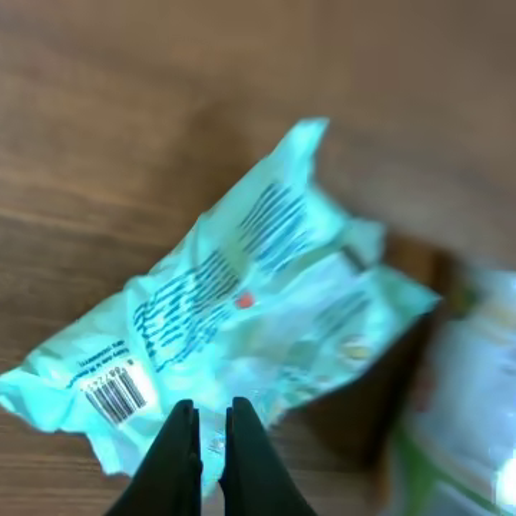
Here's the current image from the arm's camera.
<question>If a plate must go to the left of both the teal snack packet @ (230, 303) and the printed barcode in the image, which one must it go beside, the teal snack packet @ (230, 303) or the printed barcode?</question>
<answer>The printed barcode</answer>
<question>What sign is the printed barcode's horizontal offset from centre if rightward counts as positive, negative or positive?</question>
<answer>Negative</answer>
